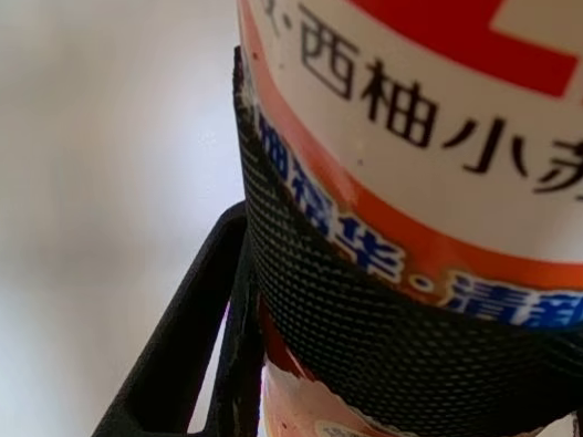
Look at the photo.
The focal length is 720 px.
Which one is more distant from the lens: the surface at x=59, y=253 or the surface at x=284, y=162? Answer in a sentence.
The surface at x=59, y=253 is the more distant one.
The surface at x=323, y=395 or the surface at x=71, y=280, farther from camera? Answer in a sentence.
It would be the surface at x=71, y=280.
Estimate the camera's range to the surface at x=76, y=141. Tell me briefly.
Around 39 cm.
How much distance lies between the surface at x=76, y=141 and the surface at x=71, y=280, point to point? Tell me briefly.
Straight line: 9 cm.
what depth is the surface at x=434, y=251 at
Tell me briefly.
Looks like 7 cm.
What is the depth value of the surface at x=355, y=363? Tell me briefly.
Around 9 cm.
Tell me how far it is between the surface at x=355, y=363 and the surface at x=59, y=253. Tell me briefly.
36 cm or so.
